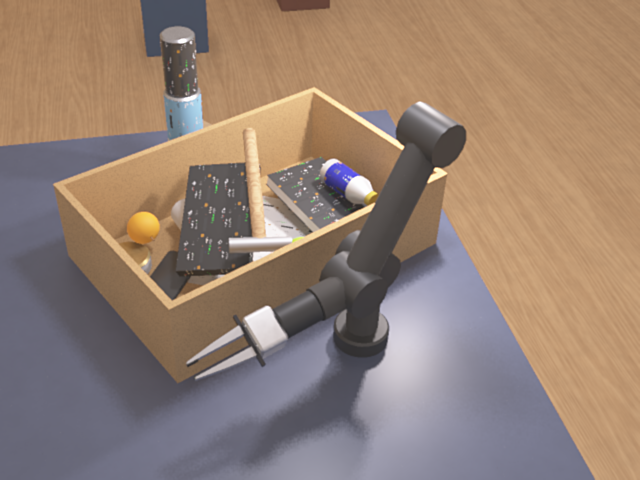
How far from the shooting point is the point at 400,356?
4.615 ft

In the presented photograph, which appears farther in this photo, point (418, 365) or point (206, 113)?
point (206, 113)

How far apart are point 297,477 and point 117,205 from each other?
65.6 centimetres

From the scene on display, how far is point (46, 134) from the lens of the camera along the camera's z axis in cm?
309.6

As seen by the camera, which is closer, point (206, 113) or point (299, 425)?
point (299, 425)

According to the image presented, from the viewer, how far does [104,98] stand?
10.868 feet

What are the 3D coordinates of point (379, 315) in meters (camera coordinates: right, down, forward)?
(0.104, 0.132, 1.432)

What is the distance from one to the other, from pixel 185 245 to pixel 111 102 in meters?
1.965

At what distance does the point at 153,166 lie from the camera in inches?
62.26

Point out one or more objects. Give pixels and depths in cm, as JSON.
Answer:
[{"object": "bottle", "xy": [347, 183], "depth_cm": 161.2}, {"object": "hammer", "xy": [255, 206], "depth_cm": 148.1}]

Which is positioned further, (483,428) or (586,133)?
(586,133)

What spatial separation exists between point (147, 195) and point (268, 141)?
294 mm

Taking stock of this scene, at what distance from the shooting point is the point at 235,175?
1.555m

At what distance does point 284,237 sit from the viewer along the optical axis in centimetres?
145.1

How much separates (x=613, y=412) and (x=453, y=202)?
3.133 feet

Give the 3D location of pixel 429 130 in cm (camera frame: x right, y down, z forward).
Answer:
(16.1, -16.1, 120.8)

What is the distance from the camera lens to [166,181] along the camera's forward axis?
162.3 cm

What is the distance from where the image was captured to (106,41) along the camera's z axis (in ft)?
12.130
